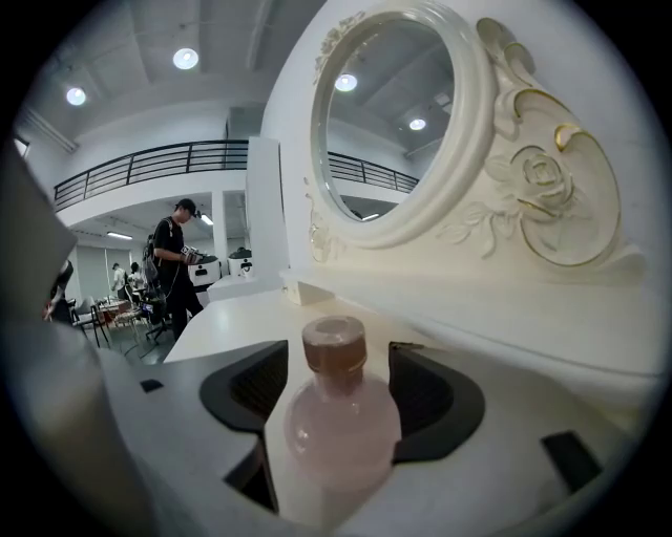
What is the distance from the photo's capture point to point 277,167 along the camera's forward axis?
1.111 meters

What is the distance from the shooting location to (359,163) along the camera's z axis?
334 millimetres

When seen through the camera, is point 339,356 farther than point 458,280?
No

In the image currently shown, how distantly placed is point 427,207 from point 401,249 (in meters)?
0.082

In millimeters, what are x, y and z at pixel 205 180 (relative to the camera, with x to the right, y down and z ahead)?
(-2670, -1739, 2417)

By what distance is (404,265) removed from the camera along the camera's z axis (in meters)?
0.250

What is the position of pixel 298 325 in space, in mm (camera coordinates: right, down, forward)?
(-81, 124, 316)

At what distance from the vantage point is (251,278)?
1.185m

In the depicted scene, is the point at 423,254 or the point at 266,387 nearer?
the point at 266,387

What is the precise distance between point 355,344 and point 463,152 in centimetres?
22.4

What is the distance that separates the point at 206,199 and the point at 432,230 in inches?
168.45

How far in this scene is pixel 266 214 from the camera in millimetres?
1093

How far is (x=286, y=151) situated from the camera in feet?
3.055

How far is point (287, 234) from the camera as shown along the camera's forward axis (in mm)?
1171

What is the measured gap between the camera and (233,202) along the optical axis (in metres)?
3.292

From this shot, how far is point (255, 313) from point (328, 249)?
0.282m

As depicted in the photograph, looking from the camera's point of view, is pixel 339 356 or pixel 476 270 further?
pixel 476 270

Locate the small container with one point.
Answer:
(339, 414)
